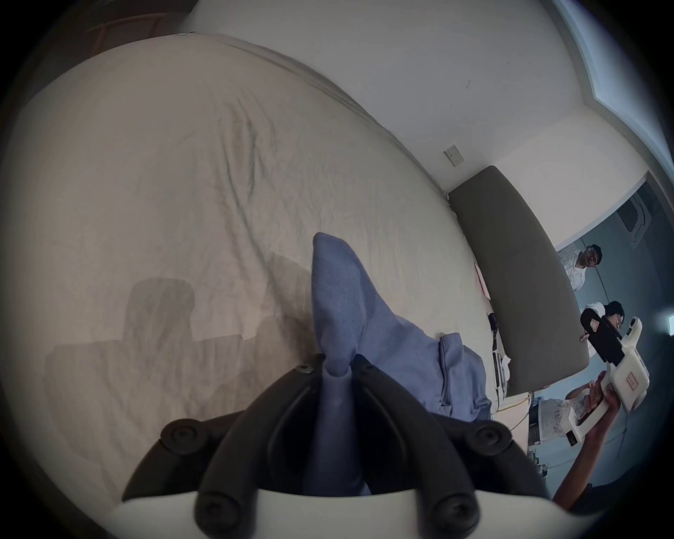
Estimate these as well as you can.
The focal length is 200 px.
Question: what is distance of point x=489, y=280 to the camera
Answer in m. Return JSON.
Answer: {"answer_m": 0.963}

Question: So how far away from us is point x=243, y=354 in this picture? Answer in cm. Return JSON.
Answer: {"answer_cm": 12.1}

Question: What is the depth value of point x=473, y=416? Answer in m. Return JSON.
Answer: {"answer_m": 0.254}

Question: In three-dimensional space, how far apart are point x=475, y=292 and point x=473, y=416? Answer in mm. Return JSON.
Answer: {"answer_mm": 559}

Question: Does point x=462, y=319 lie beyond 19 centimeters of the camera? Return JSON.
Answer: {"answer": true}

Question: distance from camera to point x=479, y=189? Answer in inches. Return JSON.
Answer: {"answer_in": 45.5}

